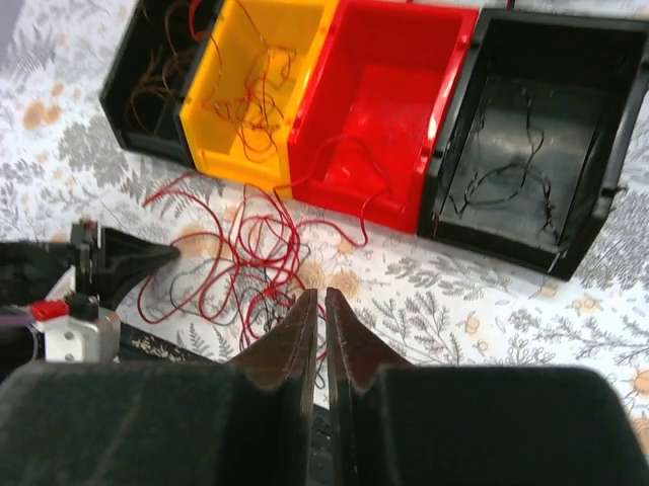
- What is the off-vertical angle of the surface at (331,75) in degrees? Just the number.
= 1
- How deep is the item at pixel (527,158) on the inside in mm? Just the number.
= 75
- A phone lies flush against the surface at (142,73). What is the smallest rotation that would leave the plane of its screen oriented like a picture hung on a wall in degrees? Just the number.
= 14
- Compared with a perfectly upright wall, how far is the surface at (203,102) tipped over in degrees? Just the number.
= 2
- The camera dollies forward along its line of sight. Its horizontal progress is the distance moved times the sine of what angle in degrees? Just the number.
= 22
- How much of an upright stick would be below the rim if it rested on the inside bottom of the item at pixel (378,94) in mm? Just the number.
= 77
